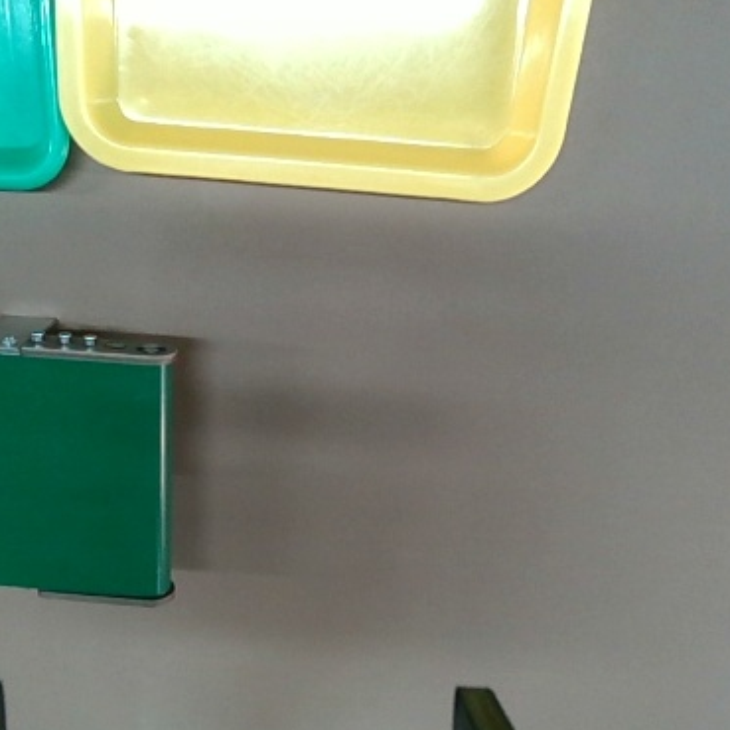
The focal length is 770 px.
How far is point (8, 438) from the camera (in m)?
0.430
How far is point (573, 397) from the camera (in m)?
0.477
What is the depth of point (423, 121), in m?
0.419
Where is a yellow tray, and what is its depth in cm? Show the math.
Location: (354, 70)
Edge pixels: (60, 75), (575, 75)
Apparent span = 575 - 60 = 515 px
Real span ~ 26.5 cm
Distance from the camera = focal length * real span / apparent span = 770 * 26.5 / 515 = 39.6 cm
